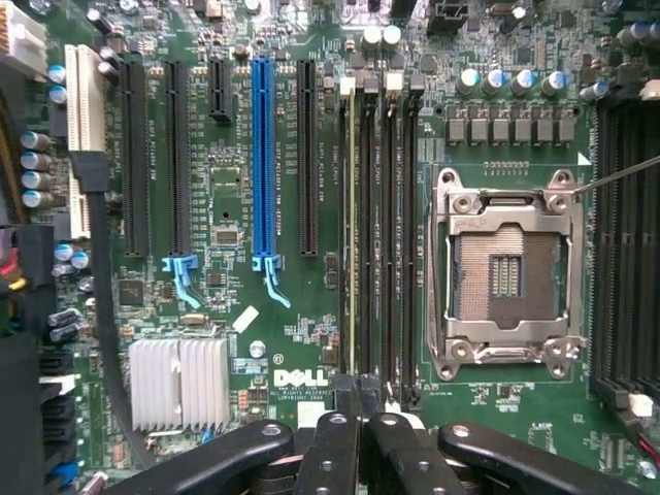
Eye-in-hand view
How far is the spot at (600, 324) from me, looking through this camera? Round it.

20 centimeters

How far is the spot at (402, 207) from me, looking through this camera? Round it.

20 centimeters

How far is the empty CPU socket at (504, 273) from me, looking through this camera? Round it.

20 centimeters

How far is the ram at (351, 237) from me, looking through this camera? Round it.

19 centimeters

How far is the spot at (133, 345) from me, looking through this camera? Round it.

19 centimeters

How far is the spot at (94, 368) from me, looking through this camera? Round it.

20 centimeters

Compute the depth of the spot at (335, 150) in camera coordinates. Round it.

20 centimeters

